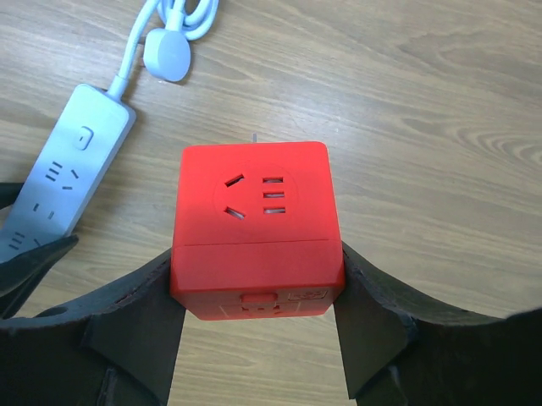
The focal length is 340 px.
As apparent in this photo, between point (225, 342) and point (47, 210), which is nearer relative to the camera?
point (47, 210)

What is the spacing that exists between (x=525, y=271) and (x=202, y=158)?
15.97 inches

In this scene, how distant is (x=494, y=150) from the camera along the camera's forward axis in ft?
1.079

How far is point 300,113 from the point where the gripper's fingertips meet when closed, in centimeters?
18.1

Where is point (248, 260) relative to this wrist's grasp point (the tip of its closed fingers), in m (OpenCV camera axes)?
(-0.003, -0.001, -0.037)

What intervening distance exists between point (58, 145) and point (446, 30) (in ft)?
1.111

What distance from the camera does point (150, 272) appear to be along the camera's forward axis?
106 mm

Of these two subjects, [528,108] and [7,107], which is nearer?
[7,107]

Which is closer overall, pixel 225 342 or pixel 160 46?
pixel 160 46

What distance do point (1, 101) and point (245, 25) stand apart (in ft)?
0.677

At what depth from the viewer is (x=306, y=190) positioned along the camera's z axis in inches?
4.91

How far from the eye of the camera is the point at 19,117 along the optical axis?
27.1cm

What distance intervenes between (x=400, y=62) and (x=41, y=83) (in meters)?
0.304

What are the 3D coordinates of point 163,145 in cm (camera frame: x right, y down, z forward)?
(-9.5, -5.2, 29.1)

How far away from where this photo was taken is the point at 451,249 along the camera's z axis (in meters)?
0.354

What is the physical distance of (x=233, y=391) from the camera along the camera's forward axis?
1.211 feet

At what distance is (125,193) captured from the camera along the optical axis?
298 mm

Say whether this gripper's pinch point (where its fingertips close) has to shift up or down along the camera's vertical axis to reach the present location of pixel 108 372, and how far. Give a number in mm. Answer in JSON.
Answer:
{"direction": "down", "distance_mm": 18}

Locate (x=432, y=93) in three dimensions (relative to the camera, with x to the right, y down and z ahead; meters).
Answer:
(0.147, -0.103, 0.306)

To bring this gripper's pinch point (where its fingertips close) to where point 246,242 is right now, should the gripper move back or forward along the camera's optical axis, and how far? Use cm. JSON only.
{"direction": "back", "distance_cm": 3.4}

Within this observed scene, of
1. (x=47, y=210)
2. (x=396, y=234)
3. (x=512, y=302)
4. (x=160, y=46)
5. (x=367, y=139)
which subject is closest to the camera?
(x=160, y=46)

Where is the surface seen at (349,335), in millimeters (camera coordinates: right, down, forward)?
(25, 43, 110)

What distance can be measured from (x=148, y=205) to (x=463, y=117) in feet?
1.006

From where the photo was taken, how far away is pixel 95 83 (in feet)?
0.890

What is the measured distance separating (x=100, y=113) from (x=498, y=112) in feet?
1.166

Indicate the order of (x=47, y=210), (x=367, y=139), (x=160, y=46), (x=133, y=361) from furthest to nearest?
(x=367, y=139)
(x=47, y=210)
(x=160, y=46)
(x=133, y=361)

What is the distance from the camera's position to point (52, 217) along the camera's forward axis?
26.9 centimetres
